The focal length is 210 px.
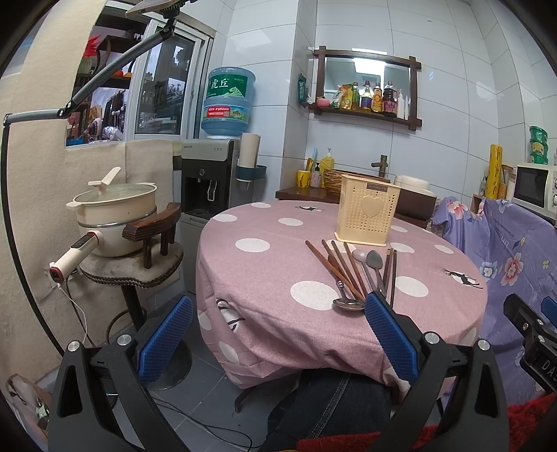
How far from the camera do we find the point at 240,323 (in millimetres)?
282

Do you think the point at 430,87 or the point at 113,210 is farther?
the point at 430,87

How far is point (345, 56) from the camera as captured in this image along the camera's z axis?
107.6 cm

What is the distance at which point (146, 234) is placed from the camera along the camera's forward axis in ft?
1.444

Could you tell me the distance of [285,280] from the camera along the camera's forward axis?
1.067 feet

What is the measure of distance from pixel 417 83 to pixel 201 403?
2189mm

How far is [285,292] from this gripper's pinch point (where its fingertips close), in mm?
170

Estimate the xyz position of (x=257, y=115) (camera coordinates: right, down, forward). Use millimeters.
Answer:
(-122, -674, 1093)

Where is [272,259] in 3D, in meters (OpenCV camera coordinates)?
(-0.012, 0.048, 0.385)

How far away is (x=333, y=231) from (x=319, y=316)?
356 millimetres

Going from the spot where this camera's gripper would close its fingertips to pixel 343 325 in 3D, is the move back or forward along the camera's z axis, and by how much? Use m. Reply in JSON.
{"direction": "forward", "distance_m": 0.103}

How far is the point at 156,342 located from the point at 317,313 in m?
0.219

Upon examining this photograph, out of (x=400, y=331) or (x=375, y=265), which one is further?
(x=375, y=265)

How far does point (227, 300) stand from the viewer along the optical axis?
28.9 centimetres

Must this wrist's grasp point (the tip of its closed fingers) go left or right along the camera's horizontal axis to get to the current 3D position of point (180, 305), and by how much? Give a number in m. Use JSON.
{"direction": "left", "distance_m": 0.050}

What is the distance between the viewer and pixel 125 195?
1.786 ft

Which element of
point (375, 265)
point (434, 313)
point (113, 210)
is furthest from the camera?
point (113, 210)

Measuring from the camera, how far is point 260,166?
3.694 feet

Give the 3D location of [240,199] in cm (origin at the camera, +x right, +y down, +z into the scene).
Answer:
(-20.9, -18.1, 112.3)

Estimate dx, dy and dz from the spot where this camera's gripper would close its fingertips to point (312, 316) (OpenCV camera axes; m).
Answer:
(0.042, 0.069, 0.118)

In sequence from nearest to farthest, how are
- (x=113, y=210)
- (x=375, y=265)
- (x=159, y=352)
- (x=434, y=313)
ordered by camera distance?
(x=159, y=352) → (x=434, y=313) → (x=375, y=265) → (x=113, y=210)

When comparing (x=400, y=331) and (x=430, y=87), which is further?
(x=430, y=87)

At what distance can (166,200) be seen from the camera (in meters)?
1.040

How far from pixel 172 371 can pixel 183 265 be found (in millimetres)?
671

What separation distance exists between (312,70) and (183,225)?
138.8 centimetres

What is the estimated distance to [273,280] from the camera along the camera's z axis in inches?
12.69

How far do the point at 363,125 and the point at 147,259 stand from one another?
1.426 m
